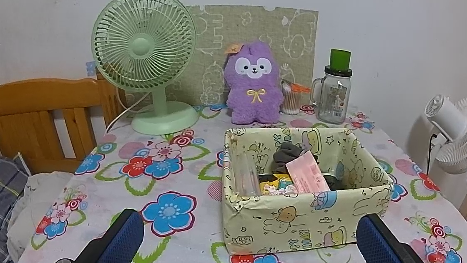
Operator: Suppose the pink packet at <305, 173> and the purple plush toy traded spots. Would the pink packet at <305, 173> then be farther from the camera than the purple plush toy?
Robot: yes
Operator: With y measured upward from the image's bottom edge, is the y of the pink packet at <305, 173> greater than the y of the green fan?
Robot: no
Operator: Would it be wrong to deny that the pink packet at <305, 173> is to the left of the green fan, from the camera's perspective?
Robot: no
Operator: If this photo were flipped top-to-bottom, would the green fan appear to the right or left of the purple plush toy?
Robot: left
